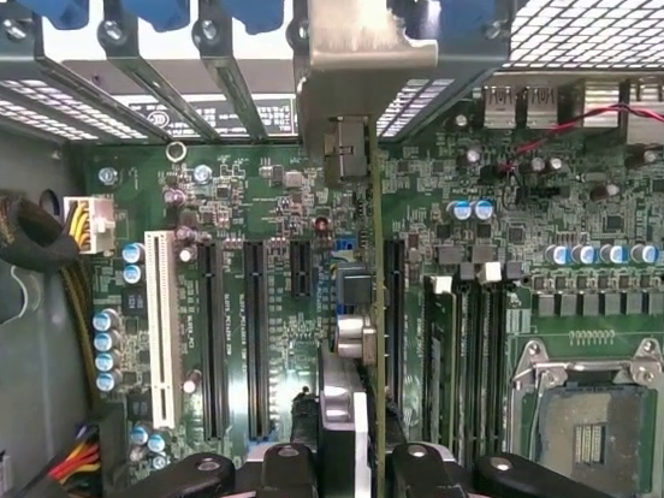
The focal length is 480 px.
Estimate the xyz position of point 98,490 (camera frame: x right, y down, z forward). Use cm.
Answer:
(-9.8, 10.1, 19.0)

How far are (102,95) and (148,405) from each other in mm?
138

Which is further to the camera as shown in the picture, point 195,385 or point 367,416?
point 195,385

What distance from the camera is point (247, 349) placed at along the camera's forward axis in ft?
0.701

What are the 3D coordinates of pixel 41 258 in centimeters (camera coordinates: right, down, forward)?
(-9.6, 0.3, 15.2)

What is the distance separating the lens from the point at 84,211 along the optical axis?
0.606ft

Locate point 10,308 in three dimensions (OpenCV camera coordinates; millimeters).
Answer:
(-115, 21, 163)

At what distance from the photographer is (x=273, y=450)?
0.347 ft

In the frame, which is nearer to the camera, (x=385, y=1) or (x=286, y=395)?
(x=385, y=1)

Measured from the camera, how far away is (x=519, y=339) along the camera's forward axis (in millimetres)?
222

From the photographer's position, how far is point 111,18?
99 mm

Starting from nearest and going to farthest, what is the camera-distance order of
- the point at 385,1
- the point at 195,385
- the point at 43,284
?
the point at 385,1
the point at 43,284
the point at 195,385

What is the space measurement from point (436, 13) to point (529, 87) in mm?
113

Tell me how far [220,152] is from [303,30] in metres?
0.115

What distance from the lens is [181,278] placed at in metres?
0.210

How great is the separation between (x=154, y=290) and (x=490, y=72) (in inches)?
6.03

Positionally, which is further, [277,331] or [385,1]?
[277,331]

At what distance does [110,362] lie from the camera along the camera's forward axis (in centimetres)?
20.2

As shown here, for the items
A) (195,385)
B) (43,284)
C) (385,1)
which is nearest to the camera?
(385,1)

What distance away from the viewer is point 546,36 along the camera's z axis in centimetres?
14.7

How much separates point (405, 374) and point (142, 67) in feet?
0.547

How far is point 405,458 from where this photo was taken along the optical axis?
0.336ft

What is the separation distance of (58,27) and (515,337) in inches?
8.20
